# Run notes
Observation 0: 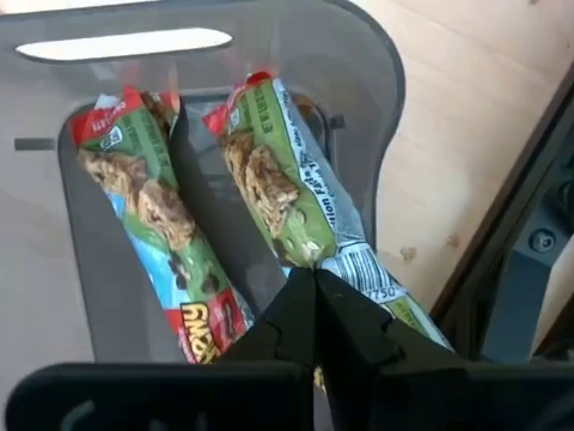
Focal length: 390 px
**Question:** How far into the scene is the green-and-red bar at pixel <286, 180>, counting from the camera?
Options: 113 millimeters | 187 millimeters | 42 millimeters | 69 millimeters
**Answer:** 113 millimeters

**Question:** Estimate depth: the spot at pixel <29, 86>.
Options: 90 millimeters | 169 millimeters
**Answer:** 169 millimeters

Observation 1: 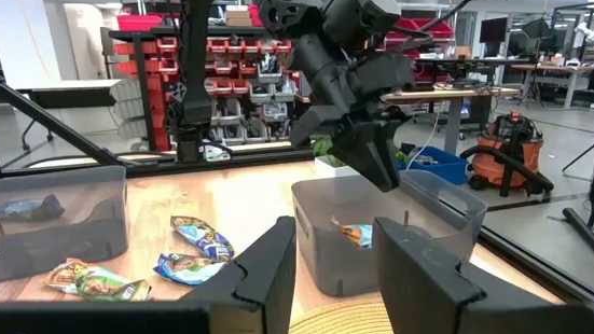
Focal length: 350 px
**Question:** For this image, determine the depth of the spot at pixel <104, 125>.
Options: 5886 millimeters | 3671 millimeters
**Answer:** 3671 millimeters

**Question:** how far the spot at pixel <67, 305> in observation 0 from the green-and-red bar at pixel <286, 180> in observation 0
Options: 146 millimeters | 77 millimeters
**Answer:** 146 millimeters

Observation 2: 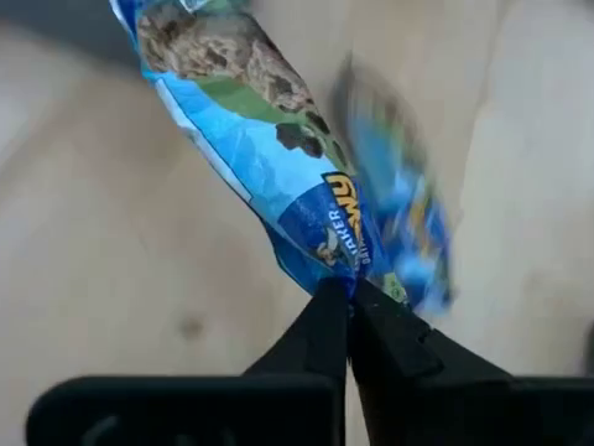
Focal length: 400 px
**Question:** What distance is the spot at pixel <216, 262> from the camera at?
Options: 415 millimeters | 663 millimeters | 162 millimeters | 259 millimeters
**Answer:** 162 millimeters

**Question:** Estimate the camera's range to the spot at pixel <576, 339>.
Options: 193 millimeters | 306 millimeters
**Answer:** 193 millimeters

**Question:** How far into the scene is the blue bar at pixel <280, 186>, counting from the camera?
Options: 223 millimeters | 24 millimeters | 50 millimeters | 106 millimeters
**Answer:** 106 millimeters

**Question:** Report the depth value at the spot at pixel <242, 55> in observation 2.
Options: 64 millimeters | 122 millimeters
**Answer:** 122 millimeters

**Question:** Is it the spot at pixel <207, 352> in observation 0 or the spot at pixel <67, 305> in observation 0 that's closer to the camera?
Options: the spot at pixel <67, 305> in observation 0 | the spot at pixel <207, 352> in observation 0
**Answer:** the spot at pixel <207, 352> in observation 0

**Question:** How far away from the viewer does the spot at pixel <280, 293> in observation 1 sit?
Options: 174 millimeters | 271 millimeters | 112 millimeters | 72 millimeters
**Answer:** 72 millimeters

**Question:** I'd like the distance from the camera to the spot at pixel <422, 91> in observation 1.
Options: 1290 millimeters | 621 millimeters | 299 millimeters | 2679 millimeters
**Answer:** 2679 millimeters

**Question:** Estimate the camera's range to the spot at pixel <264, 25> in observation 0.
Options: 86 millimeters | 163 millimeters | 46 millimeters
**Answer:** 163 millimeters

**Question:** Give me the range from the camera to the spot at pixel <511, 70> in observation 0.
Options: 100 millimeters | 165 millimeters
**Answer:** 165 millimeters

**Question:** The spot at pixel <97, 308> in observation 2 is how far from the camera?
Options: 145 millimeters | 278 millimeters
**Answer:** 145 millimeters

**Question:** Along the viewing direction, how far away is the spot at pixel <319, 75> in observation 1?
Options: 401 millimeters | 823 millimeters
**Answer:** 401 millimeters

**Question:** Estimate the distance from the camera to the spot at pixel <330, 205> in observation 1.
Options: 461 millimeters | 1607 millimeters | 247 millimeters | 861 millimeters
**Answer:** 461 millimeters

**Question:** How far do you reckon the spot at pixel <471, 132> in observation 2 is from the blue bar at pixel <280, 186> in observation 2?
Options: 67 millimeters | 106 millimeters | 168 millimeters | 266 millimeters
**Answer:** 168 millimeters

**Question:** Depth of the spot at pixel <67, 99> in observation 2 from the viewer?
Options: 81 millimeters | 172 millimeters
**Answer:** 172 millimeters

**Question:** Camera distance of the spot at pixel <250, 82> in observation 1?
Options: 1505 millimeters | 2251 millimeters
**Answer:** 2251 millimeters

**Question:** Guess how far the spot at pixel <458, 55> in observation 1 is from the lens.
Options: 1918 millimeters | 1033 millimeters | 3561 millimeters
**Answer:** 3561 millimeters

